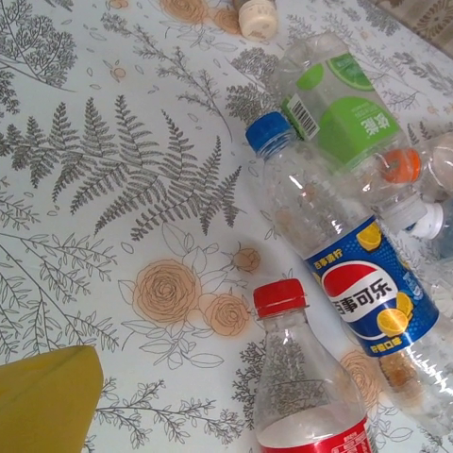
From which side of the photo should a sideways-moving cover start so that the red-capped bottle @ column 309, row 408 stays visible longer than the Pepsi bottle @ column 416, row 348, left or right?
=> Right.
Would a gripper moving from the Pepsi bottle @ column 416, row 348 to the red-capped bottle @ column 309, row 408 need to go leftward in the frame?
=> Yes.
